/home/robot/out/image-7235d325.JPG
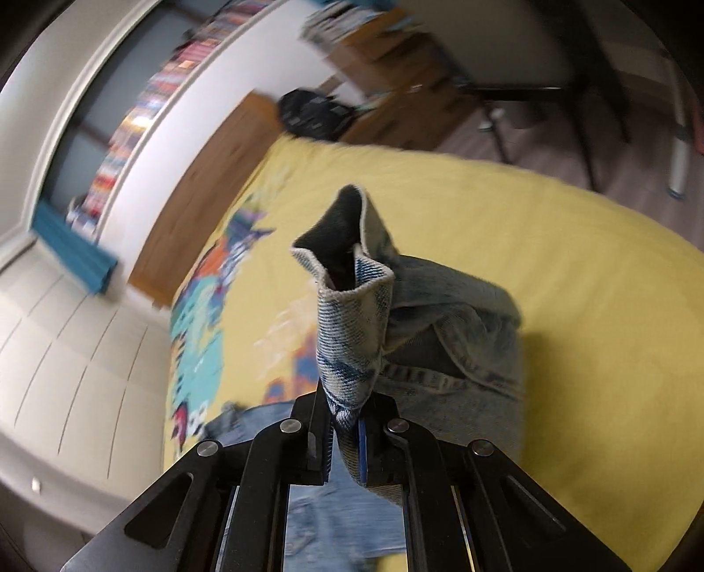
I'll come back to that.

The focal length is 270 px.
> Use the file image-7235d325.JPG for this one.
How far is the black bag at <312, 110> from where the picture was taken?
1.20 m
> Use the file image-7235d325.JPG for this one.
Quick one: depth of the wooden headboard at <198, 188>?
1.42 m
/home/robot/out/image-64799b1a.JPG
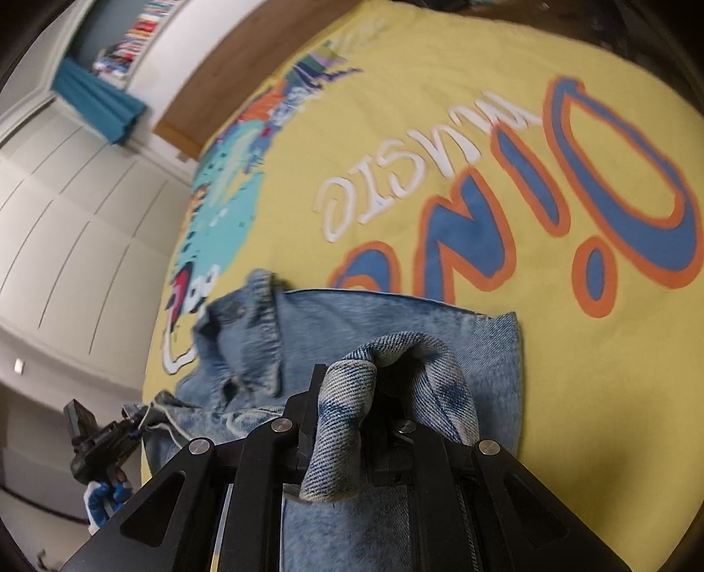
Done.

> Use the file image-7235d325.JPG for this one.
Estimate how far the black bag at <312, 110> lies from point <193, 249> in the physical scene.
1.17 m
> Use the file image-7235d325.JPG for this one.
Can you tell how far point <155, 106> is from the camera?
1.02 m
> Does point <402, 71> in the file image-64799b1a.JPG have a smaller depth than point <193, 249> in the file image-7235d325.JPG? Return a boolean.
true
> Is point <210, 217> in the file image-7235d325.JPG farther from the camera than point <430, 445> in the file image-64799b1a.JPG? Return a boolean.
true
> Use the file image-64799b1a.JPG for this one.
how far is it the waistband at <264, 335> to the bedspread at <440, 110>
0.33 m
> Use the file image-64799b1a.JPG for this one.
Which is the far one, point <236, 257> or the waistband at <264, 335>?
point <236, 257>
